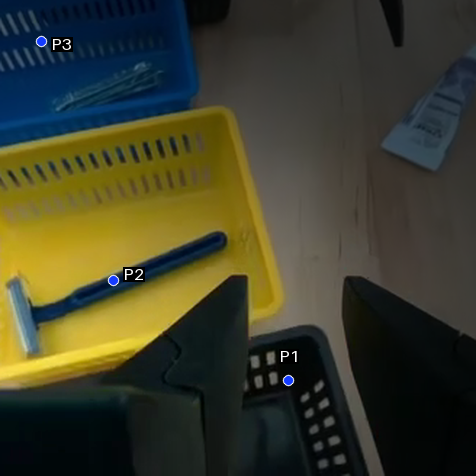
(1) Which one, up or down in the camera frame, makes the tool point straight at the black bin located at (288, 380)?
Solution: Down
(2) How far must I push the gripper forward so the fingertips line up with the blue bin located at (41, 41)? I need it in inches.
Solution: Approximately 9.6 inches
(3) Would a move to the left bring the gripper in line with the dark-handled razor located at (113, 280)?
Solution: Yep
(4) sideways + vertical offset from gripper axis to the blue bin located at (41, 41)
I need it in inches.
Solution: 6.1 inches left / 2.4 inches up
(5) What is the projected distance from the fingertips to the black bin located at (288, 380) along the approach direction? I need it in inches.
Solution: Approximately 3.1 inches
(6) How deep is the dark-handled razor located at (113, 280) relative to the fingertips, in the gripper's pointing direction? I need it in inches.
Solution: Approximately 4.8 inches
